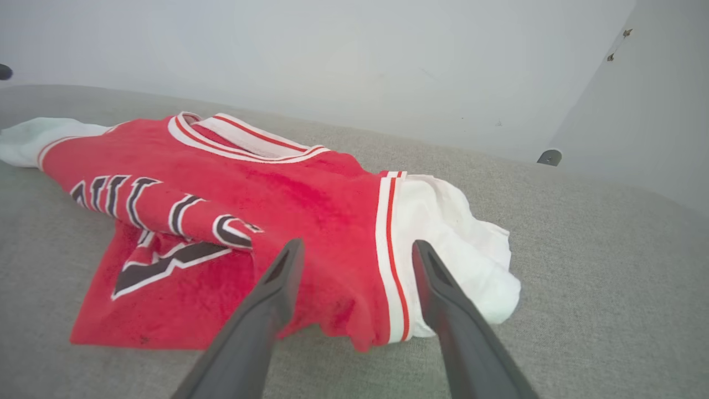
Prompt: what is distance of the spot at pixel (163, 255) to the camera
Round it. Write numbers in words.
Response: fifteen centimetres

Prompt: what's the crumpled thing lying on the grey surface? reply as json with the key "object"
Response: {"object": "sports-style shirt"}

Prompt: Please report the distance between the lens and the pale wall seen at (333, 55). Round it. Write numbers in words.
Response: forty-six centimetres

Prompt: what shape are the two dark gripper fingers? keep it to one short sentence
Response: they're long and narrow, tapering towards blunt tips.

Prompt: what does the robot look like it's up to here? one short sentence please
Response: it seems to be handling a piece of clothing, maybe to pick it up or fold it.

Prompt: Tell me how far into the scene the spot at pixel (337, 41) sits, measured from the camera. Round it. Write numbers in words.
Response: forty-four centimetres

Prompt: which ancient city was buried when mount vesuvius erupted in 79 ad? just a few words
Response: pompeii, along with herculaneum

